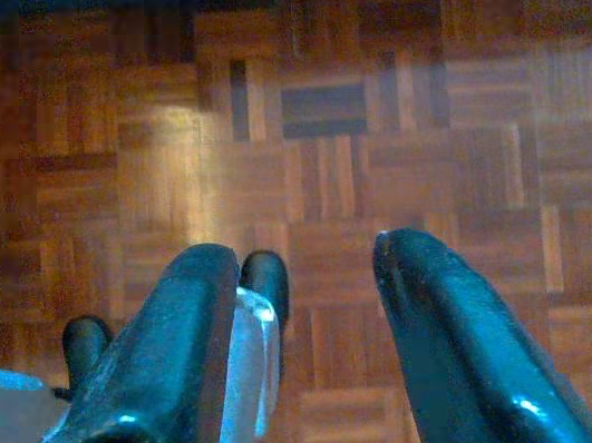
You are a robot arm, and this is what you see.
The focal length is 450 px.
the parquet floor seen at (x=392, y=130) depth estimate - 68.5 cm
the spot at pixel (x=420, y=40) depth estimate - 67.8 cm
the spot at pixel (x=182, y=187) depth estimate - 69.1 cm
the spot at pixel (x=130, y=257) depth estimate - 69.2 cm
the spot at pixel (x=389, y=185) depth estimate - 68.6 cm
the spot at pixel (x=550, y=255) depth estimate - 67.2 cm
